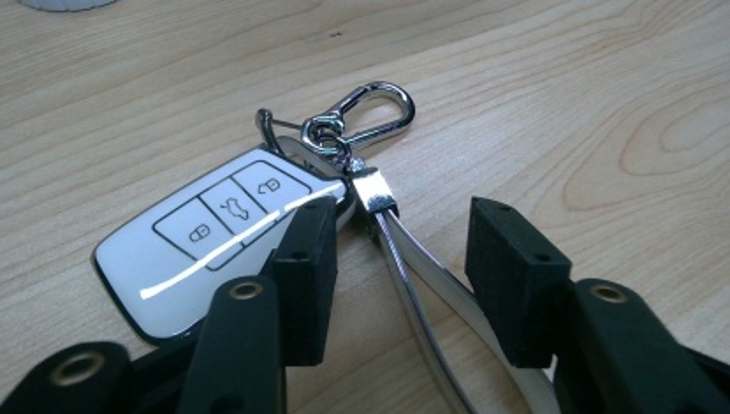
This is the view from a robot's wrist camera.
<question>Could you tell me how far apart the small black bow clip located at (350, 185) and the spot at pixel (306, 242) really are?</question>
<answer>not in view</answer>
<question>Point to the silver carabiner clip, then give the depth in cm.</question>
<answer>(372, 110), 21.1 cm</answer>
